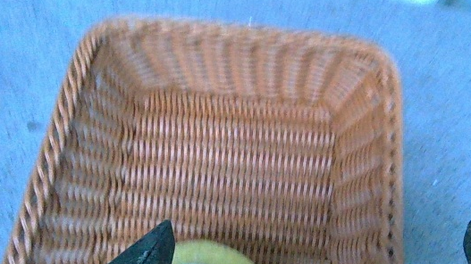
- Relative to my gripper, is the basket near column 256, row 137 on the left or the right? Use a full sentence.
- For alignment with the basket near column 256, row 137, the direction of travel is left.
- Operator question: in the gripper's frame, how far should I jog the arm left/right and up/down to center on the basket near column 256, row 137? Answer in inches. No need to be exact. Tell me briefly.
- It's 1 inch to the left and 3 inches down.
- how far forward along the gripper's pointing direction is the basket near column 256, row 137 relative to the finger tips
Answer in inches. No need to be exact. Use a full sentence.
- To be level with the basket near column 256, row 137, the gripper must still advance 8 inches.
